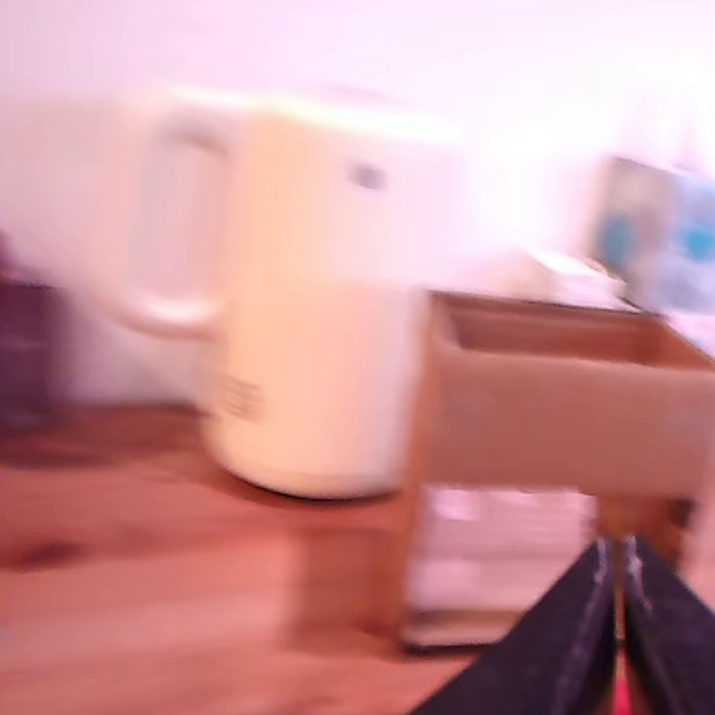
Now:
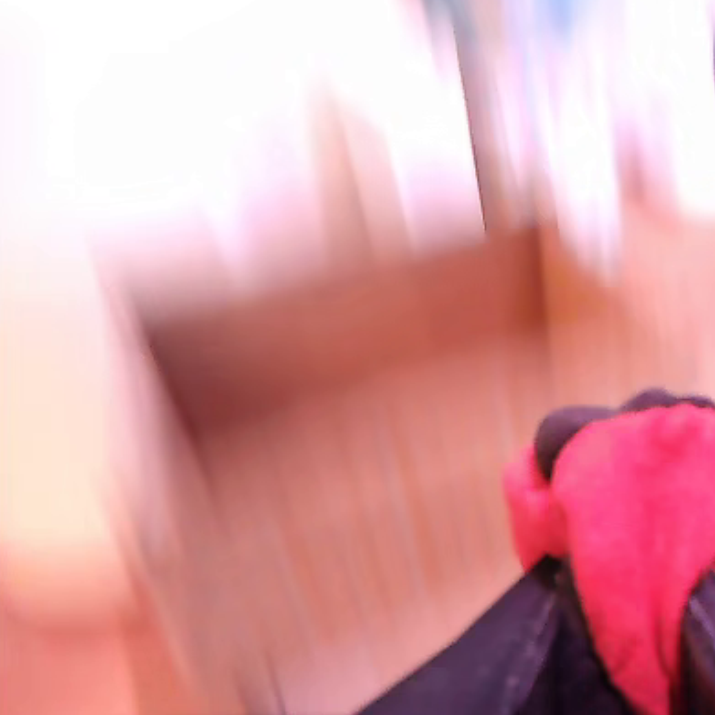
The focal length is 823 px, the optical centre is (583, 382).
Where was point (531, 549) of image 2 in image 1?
moved
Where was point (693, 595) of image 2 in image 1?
on the gripper
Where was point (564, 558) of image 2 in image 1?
on the gripper
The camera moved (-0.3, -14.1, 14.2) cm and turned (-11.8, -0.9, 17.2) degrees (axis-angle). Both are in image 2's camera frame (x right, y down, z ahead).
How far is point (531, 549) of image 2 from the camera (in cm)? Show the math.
Match in image 1: it moved, so can't triangulate
Depth ≈ 12.5 cm
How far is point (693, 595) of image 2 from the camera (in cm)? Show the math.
Match in image 1: it moves with the camera, so can't triangulate
Depth ≈ 10.6 cm
